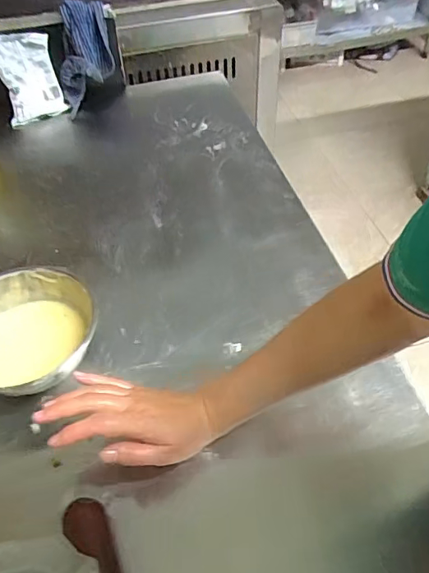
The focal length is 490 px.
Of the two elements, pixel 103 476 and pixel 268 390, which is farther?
pixel 103 476

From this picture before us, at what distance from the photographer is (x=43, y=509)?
47.0 cm

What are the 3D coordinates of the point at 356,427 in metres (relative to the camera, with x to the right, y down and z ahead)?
(0.151, 0.150, 0.517)

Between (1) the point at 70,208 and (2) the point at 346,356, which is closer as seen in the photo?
(2) the point at 346,356

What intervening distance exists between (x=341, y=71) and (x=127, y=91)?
6.590ft

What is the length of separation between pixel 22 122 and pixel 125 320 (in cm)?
54.6

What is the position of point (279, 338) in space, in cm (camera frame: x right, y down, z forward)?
(5.9, 4.8, 44.8)

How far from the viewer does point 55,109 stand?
944 mm

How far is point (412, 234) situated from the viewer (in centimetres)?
31.3

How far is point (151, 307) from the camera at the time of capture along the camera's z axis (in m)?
0.634

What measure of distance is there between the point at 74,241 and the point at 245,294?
0.267 meters

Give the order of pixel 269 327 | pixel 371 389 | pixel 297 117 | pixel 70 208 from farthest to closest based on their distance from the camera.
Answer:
1. pixel 297 117
2. pixel 70 208
3. pixel 269 327
4. pixel 371 389

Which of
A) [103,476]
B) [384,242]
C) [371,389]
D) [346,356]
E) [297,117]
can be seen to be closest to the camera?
[346,356]

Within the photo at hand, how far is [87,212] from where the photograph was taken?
748 millimetres

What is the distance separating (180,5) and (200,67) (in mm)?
129

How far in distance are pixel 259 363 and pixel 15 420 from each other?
0.286 m

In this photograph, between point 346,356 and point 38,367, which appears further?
point 38,367

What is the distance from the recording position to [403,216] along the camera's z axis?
2.042m

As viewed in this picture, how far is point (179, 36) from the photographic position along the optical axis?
3.448 ft

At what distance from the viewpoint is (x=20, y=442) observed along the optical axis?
0.524 meters

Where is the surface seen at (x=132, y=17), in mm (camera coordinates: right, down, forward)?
(-168, -553, 1024)

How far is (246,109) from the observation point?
1.211 m

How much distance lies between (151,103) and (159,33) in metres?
0.141
